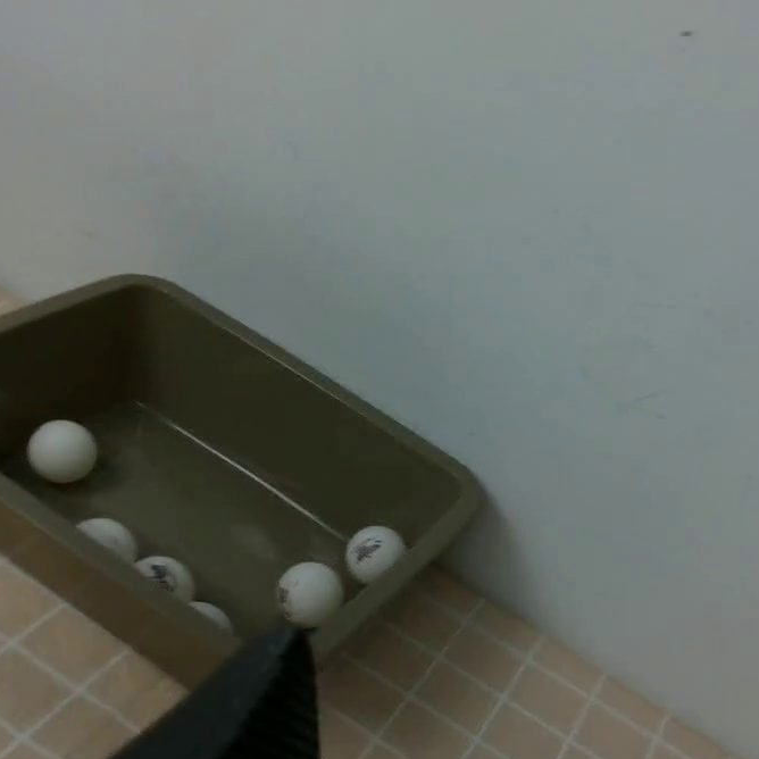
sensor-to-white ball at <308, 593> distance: 620 mm
